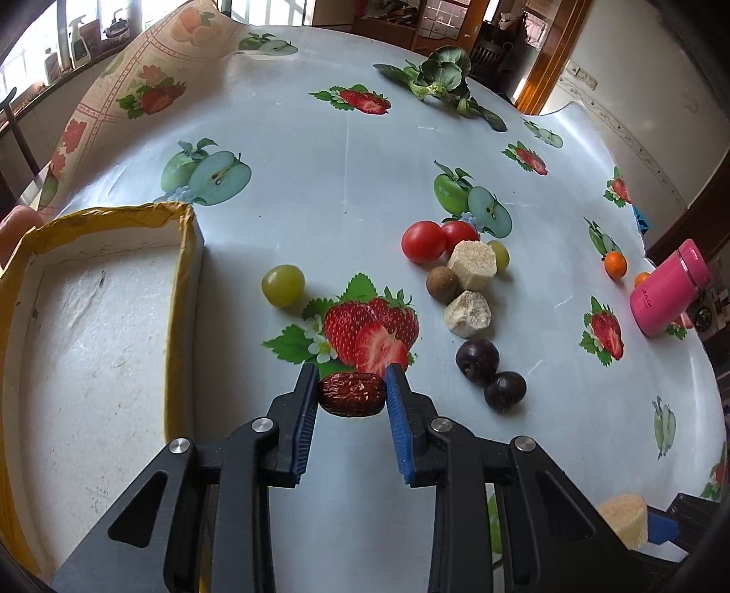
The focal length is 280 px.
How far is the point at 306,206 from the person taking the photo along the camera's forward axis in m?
0.21

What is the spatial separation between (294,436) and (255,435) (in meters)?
0.01

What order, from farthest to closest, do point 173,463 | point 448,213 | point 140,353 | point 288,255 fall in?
point 448,213
point 288,255
point 140,353
point 173,463

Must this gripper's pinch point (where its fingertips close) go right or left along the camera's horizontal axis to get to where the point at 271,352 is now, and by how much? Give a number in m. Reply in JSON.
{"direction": "left", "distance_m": 0.046}

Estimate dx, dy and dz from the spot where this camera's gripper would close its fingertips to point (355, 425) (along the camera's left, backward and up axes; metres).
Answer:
(-0.003, -0.012, -0.034)

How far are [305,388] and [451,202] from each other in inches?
8.39

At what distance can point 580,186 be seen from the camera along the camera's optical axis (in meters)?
0.32

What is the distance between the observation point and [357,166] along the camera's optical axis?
22.9 centimetres

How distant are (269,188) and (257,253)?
0.207 feet

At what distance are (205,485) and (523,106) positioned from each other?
2.36 metres

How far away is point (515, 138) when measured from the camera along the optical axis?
13.03 inches

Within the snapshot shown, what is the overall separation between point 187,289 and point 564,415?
268 millimetres

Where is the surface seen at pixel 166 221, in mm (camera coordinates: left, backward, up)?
(125, -156, 52)

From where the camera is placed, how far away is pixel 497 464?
0.06 metres

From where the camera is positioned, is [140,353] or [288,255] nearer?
[140,353]

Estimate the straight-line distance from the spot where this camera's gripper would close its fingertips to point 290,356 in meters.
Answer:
0.04

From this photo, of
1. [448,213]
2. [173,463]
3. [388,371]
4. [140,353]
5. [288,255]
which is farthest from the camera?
[448,213]

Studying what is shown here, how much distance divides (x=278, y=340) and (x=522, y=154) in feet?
1.32

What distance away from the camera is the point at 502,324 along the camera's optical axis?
0.19 metres

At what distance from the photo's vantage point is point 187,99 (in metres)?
0.22

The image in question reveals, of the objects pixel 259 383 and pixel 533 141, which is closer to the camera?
pixel 259 383

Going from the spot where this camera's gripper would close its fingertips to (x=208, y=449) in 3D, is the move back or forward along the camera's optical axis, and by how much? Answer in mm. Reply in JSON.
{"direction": "back", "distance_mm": 62}

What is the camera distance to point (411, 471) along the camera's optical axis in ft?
0.21

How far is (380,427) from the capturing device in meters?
0.14

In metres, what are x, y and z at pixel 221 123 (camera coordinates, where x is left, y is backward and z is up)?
(0.131, -0.221, 0.177)

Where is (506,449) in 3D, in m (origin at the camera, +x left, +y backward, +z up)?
(-0.047, -0.067, -0.046)

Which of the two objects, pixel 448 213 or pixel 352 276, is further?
pixel 448 213
